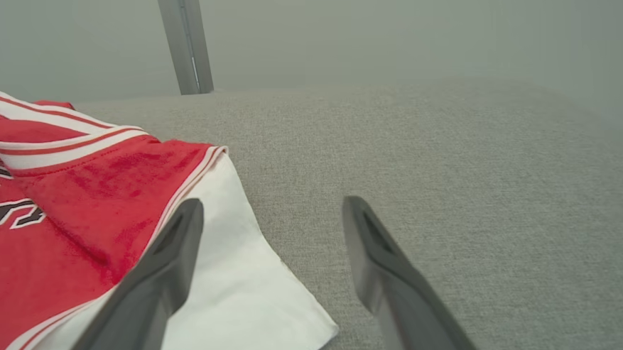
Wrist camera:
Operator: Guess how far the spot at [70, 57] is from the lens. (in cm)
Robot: 63.9
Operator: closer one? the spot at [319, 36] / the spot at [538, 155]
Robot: spot at [538, 155]
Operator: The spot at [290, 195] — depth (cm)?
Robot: 24.7
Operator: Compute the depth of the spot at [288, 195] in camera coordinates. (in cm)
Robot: 24.7
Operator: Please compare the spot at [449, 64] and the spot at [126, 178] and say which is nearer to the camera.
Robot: spot at [126, 178]
